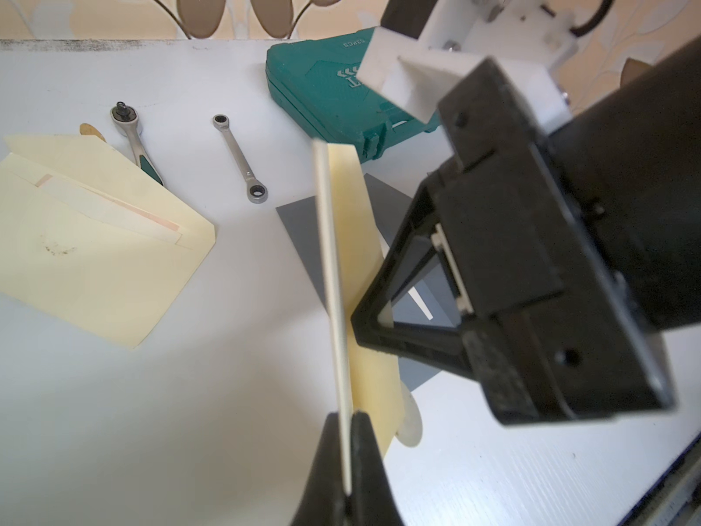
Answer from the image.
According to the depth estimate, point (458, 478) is 23.2 cm from the camera.
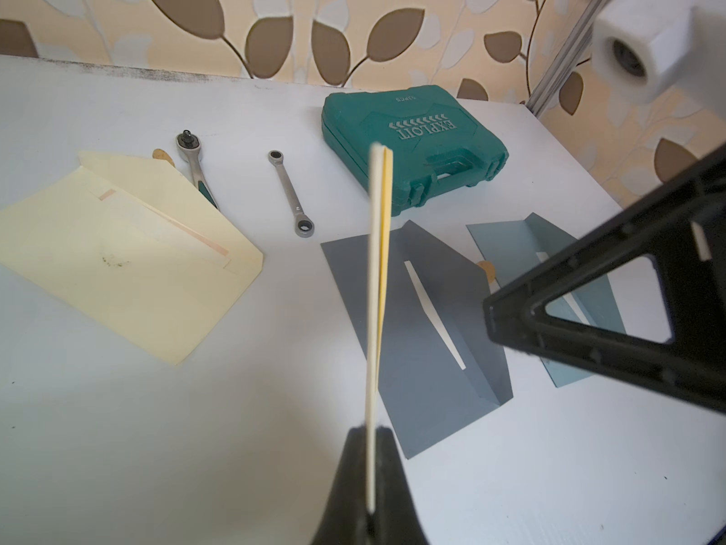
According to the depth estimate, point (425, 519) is 23.0 cm from the camera.
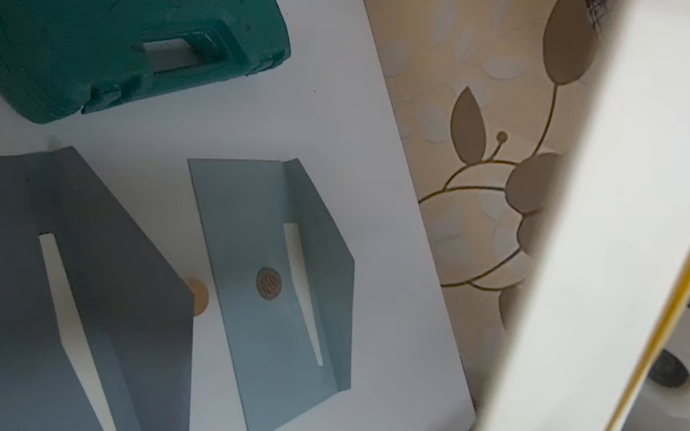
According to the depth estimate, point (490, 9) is 76.3 cm from the camera.
